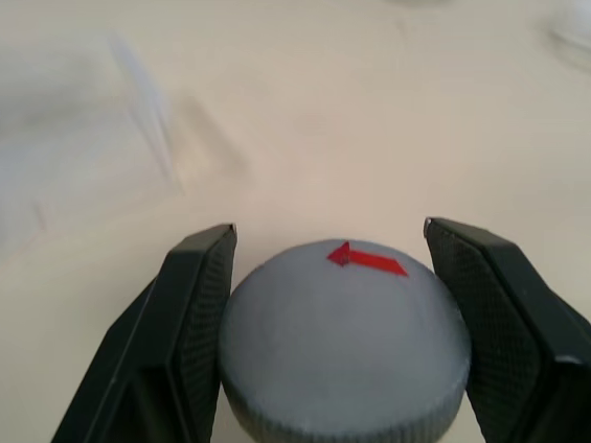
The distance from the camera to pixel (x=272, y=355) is 6.9 cm.
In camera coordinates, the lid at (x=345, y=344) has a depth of 6.8 cm.
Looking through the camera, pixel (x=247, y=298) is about 8.0 cm away.
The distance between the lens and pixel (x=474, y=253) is 7.4 cm.
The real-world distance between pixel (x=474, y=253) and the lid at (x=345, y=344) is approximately 2.9 cm.
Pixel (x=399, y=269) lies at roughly 8.1 cm from the camera.
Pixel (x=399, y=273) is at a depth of 8.0 cm.
